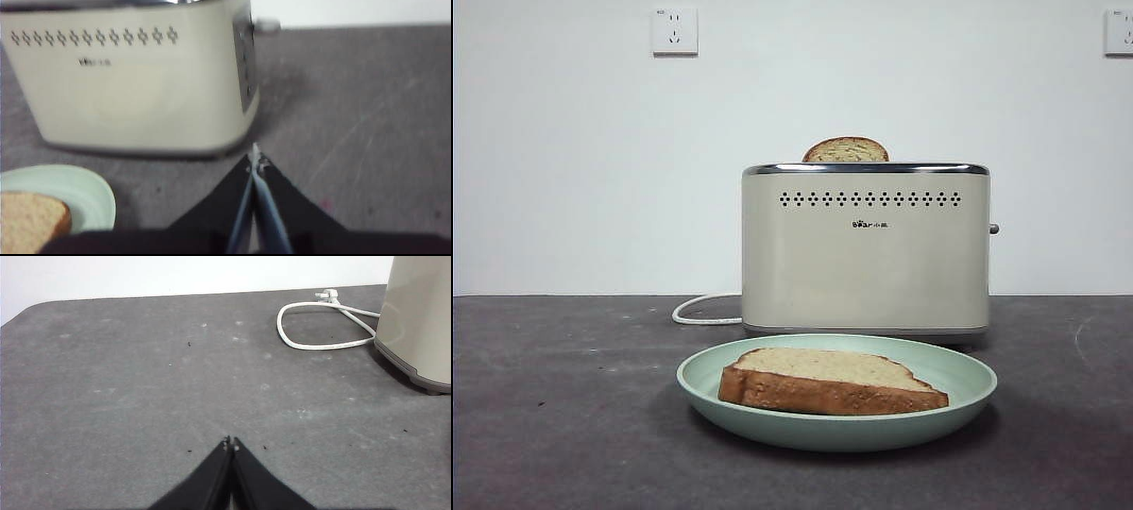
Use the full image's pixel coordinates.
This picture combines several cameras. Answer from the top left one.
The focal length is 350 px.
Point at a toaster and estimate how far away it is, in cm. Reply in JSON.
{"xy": [131, 72], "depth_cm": 32.4}
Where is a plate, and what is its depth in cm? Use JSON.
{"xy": [81, 193], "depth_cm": 32.8}
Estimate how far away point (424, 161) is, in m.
0.347
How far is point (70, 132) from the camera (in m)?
0.380
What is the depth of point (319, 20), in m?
0.764
